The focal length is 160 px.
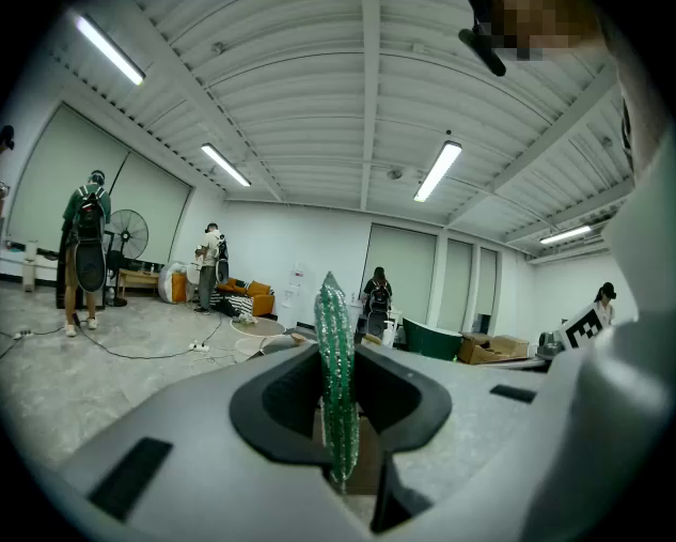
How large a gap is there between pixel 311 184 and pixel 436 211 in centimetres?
265.7

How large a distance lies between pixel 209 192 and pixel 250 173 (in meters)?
1.505

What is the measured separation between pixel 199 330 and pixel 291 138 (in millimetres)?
2989

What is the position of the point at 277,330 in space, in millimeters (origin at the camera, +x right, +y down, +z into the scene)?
(-678, 673, 1679)

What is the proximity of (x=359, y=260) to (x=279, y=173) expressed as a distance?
7.846 ft

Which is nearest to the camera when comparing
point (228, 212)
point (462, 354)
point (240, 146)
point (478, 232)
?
point (240, 146)

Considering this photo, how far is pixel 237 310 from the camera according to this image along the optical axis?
275.0 centimetres

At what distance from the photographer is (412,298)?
331.6cm

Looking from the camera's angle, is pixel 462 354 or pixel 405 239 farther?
pixel 405 239

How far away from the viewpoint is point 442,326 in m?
3.146

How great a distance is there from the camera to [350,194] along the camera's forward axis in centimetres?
308.9

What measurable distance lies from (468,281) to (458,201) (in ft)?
6.211

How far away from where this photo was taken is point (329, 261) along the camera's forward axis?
342.9 centimetres

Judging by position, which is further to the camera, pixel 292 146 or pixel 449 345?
pixel 449 345

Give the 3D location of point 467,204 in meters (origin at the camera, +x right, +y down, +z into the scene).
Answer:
(2.358, -1.196, 2.351)

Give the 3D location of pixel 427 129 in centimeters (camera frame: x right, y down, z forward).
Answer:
(101.0, -157.1, 130.7)

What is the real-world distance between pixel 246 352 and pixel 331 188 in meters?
3.065

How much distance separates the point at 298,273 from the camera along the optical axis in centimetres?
313.1

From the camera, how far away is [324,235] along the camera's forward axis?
3.504 metres

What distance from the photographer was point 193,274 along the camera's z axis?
8.643 ft

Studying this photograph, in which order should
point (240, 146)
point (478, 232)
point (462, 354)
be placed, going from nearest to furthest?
point (240, 146)
point (462, 354)
point (478, 232)

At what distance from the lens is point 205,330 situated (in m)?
1.842
